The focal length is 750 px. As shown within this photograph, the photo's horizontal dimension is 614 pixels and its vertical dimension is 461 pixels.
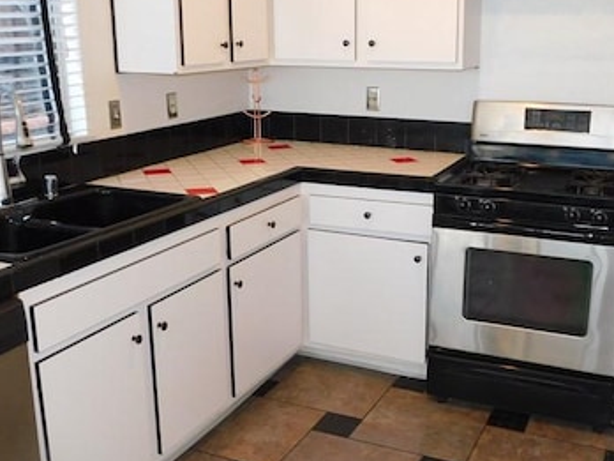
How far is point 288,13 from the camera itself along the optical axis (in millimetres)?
3530

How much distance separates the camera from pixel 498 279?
2.96 meters

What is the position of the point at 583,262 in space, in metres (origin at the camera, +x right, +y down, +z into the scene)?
(1.04, 0.12, 2.78)

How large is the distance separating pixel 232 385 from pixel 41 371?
103cm

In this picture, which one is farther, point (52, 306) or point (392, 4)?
point (392, 4)

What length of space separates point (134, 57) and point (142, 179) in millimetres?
492

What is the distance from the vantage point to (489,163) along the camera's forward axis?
338cm

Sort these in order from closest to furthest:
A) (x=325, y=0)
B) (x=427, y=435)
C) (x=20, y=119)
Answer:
1. (x=20, y=119)
2. (x=427, y=435)
3. (x=325, y=0)

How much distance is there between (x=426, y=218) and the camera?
3.08 metres

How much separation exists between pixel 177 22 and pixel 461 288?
1547 mm

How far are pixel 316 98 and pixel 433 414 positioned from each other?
5.62 feet

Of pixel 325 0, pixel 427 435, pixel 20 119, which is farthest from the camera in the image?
pixel 325 0

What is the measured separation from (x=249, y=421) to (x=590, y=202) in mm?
1579

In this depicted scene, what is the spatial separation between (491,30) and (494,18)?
0.19 feet

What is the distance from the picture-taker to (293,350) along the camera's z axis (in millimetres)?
3438

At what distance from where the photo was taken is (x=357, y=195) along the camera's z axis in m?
3.21

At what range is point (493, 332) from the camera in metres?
3.00

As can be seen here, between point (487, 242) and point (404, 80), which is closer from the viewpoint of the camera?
point (487, 242)

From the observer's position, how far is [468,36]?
3278mm

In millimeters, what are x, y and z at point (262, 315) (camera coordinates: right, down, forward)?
(-183, 349, 3120)

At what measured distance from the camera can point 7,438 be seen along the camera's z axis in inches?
77.9

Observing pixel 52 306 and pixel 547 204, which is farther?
pixel 547 204

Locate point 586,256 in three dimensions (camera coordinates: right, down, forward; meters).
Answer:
(1.05, 0.10, 2.77)
